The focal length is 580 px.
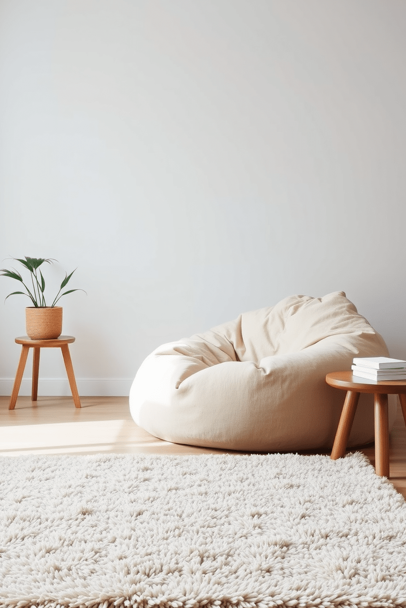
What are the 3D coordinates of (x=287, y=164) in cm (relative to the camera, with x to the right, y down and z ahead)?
(55, -91, 379)

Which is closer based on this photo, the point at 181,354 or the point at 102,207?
the point at 181,354

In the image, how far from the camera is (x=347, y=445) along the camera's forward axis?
8.25 ft

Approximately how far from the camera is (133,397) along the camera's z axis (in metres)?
2.84

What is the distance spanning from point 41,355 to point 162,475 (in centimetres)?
198

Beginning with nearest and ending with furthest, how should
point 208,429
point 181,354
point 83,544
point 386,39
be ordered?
point 83,544
point 208,429
point 181,354
point 386,39

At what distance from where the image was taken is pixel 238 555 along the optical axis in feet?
4.82

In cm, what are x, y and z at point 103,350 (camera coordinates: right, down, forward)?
(-65, 31, 383)

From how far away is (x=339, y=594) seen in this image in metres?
1.28

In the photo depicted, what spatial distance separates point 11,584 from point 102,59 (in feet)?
10.9

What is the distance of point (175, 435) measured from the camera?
101 inches

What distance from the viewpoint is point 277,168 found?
12.4 ft

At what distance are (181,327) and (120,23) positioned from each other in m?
2.01

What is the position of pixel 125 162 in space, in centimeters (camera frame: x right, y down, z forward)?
(-50, -92, 379)

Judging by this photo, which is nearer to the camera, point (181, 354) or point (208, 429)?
point (208, 429)

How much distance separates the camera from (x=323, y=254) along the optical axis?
3799 mm

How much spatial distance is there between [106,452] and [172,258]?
163 centimetres

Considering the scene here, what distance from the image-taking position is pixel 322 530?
5.25ft

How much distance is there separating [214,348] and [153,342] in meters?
0.70

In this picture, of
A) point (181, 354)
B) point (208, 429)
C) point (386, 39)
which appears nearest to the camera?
point (208, 429)

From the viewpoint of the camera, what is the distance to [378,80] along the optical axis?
3.76 metres

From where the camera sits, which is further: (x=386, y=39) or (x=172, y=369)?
(x=386, y=39)

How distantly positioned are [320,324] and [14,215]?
2.12m
